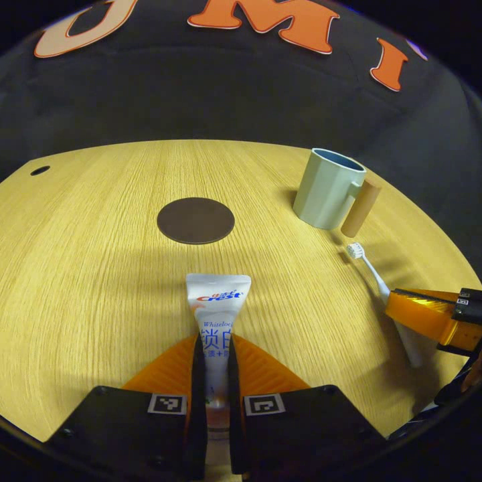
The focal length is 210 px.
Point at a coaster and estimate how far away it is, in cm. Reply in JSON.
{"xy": [195, 221], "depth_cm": 24.2}
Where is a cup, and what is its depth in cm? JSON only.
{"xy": [327, 187], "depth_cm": 21.6}
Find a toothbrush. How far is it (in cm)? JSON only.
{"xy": [369, 269], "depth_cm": 19.2}
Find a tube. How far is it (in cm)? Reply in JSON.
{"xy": [215, 315], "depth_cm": 13.8}
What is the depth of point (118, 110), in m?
0.41
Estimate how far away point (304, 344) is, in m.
0.15
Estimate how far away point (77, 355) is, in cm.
12.1
